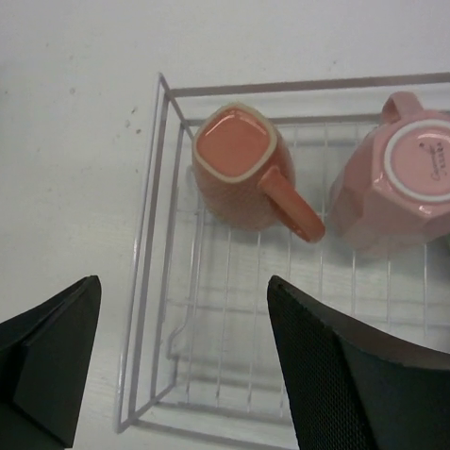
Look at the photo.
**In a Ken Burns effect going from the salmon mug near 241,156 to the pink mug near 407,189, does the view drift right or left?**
Right.

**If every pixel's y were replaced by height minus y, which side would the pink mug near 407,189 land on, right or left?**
Right.

